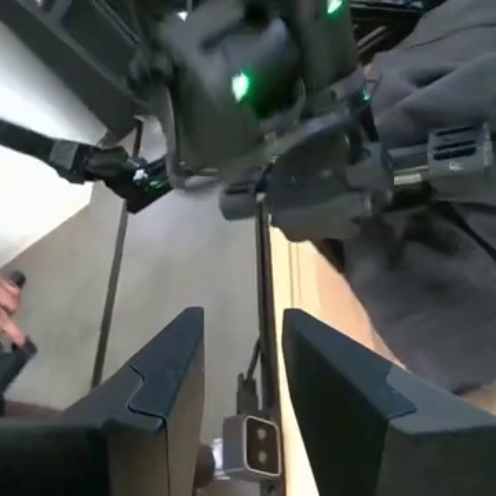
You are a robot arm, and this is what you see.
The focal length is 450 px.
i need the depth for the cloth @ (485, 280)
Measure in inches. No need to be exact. about 11 in
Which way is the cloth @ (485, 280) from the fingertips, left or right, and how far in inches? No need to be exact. 7 in to the right
